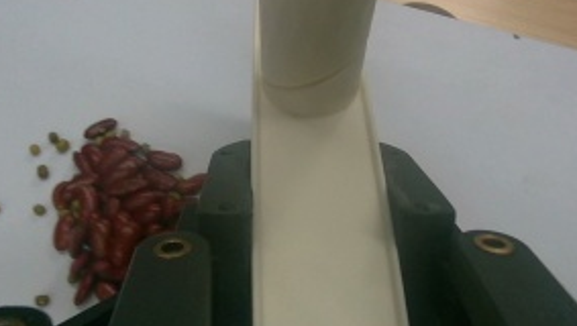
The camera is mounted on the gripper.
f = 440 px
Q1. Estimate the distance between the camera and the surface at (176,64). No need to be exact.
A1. 0.23 m

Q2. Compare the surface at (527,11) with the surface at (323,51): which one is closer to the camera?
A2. the surface at (323,51)

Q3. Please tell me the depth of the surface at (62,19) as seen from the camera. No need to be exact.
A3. 0.24 m

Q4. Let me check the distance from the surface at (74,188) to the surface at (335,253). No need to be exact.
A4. 0.14 m

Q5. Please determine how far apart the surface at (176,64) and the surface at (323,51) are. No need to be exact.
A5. 0.16 m

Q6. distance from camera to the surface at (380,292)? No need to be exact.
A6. 0.07 m

